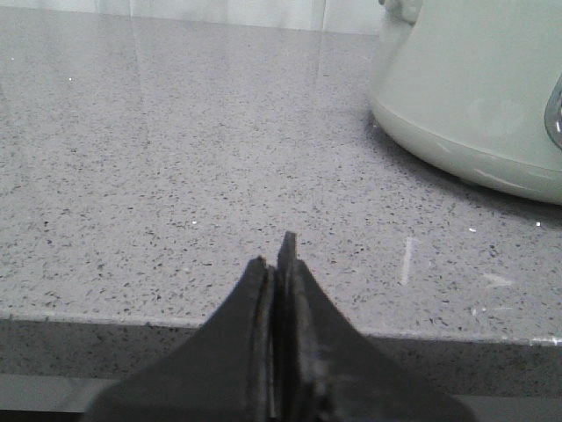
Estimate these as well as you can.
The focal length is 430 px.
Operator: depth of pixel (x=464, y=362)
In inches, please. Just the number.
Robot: 7.3
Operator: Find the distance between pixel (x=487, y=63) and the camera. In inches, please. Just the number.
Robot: 9.4
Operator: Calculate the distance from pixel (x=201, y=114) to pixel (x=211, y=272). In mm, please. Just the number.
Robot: 202
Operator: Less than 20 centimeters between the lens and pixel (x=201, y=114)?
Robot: No.
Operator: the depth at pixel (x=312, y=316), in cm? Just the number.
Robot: 8.7
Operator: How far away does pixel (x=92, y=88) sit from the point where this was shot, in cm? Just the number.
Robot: 41.2
